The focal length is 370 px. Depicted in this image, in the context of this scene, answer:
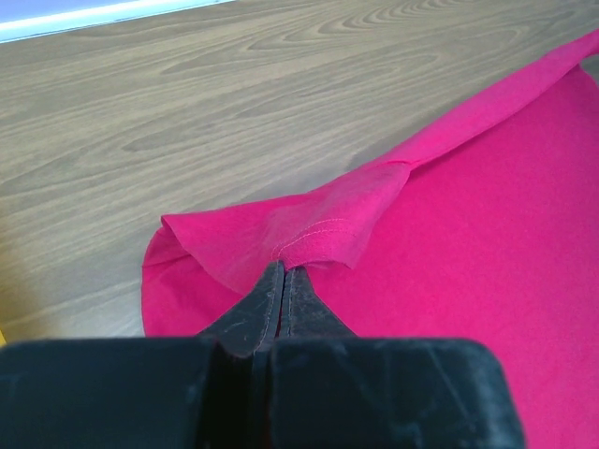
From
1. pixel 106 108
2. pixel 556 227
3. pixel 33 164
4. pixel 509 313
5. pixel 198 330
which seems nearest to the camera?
pixel 198 330

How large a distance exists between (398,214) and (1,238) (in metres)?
0.358

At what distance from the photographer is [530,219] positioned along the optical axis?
42.0 cm

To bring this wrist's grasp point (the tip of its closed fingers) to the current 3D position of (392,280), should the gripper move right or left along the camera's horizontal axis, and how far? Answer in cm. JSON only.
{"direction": "right", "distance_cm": 9.4}

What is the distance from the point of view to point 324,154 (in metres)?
0.388

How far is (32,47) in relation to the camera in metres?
0.348

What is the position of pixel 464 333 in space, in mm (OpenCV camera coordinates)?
(162, 103, 362)

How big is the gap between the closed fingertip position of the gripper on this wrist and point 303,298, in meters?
0.048

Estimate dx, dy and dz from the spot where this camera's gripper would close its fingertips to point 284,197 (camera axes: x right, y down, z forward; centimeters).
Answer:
(-1.1, -4.7, 20.7)

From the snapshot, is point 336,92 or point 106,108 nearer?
point 106,108

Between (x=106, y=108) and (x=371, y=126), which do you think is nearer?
(x=106, y=108)

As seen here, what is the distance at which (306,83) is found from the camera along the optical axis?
407mm

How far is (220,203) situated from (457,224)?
251 millimetres

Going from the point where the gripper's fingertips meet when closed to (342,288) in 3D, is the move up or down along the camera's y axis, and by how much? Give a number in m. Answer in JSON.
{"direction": "down", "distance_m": 0.039}

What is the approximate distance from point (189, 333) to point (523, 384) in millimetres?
327

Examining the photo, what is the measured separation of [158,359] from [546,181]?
51.9cm

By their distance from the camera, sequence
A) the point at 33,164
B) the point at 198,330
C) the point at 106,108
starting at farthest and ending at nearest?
the point at 106,108, the point at 33,164, the point at 198,330

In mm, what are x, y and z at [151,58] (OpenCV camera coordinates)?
(-155, -176, 373)

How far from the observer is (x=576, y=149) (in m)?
0.471

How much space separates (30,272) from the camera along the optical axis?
0.971 feet

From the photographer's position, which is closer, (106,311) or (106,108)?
(106,311)

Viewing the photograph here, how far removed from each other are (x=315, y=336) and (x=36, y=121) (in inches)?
14.65

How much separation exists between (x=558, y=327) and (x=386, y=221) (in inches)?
8.74

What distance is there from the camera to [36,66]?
344 mm

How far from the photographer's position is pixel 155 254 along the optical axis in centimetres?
30.9

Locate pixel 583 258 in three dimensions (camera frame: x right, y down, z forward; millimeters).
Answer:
(330, 34, 424)

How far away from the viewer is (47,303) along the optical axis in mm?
293
